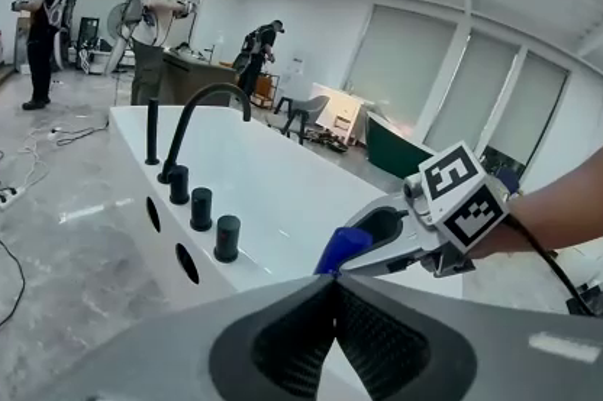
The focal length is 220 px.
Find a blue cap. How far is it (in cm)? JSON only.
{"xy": [341, 249], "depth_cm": 25.0}
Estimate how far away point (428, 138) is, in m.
3.52
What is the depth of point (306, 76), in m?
4.26
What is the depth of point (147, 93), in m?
1.55
